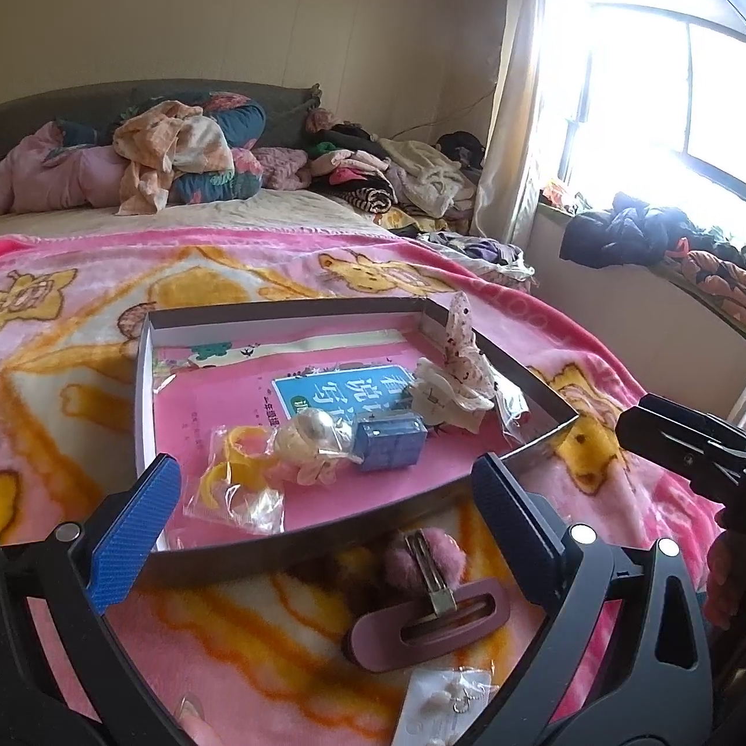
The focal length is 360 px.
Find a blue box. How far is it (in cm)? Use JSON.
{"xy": [390, 440], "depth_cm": 20.5}
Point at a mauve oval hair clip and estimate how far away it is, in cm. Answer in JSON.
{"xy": [432, 627], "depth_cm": 12.7}
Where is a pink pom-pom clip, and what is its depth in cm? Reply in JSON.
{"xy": [420, 557], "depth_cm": 14.5}
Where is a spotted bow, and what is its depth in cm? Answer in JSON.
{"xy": [464, 362], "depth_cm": 26.1}
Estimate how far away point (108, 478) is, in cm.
17.8
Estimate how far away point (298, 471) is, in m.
0.189
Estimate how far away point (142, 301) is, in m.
0.375
